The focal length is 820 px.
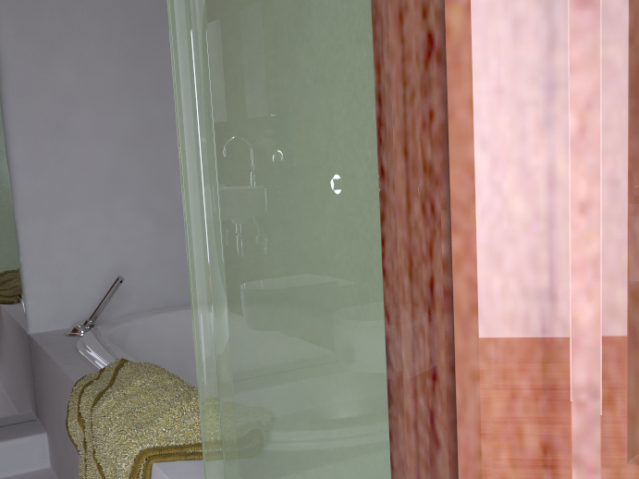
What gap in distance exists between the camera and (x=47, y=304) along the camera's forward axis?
3.07 meters

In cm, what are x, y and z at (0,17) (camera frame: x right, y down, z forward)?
(-110, -77, 293)

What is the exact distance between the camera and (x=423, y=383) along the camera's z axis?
0.64 meters

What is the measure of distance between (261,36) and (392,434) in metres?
0.63

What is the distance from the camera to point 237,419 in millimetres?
1395

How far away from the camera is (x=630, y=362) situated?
502 mm

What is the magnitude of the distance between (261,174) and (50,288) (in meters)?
2.09

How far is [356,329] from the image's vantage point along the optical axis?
39.2 inches

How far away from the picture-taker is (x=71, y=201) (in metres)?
3.08

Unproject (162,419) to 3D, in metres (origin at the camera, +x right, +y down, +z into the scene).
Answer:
(-0.34, 0.39, 1.80)

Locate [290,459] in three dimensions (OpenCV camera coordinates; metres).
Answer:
(-0.04, 0.33, 1.21)

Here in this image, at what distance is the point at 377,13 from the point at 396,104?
11 cm

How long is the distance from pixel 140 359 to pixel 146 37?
121cm

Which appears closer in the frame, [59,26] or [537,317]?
[537,317]

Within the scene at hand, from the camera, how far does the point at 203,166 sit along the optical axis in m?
1.41

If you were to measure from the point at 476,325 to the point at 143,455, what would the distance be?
50.8 inches

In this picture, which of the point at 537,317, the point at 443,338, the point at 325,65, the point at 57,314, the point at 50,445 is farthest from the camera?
the point at 57,314

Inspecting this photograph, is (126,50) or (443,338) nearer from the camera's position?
(443,338)

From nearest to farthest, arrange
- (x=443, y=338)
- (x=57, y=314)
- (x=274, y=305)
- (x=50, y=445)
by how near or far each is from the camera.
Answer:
(x=443, y=338)
(x=274, y=305)
(x=50, y=445)
(x=57, y=314)

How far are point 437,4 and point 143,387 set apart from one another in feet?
5.36

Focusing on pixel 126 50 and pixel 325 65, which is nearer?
pixel 325 65

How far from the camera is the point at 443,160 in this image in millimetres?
597

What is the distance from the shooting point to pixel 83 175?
10.2ft
